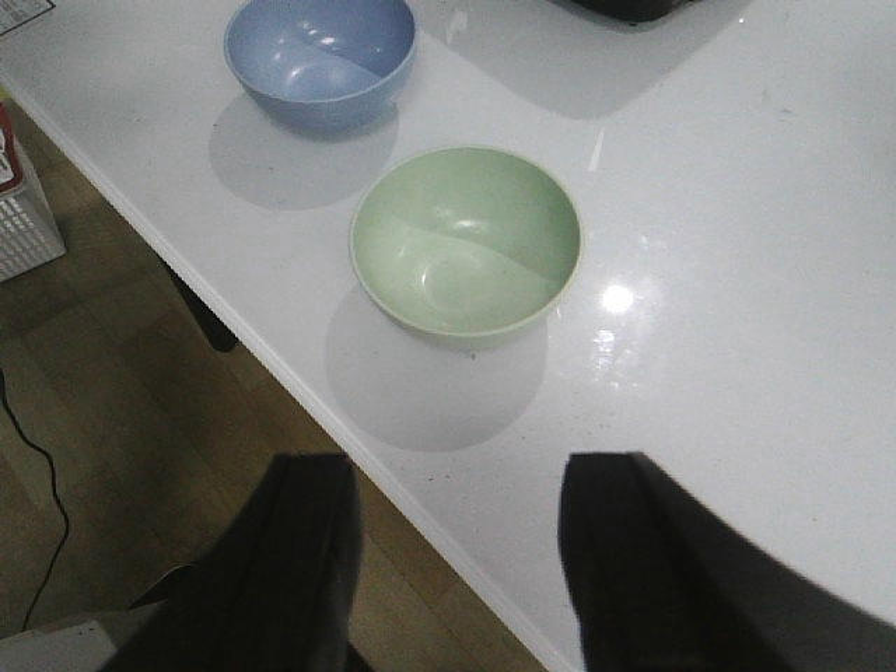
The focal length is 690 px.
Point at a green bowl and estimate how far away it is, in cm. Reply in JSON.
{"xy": [468, 237], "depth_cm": 46.1}
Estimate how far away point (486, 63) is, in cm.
54.6
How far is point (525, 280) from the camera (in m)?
0.44
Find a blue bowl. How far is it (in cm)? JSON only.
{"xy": [325, 63], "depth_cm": 54.6}
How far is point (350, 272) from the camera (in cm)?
45.1
